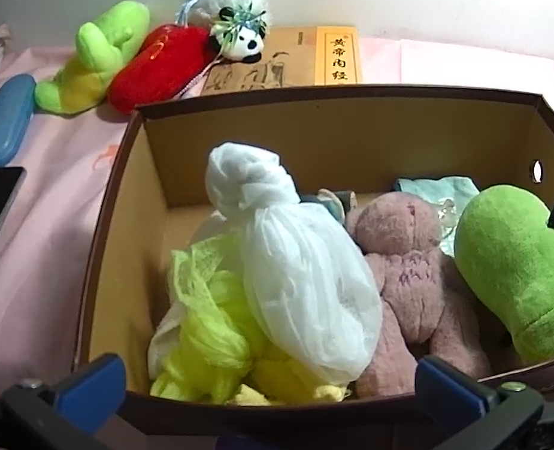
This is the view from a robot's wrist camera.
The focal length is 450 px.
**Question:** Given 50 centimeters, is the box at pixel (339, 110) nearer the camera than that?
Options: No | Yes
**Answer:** Yes

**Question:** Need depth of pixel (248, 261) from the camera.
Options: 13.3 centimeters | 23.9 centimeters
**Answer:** 23.9 centimeters

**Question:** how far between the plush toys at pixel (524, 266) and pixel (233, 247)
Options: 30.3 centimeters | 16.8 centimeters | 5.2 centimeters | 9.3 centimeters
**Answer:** 16.8 centimeters

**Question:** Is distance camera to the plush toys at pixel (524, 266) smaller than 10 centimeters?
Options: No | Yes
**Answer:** No

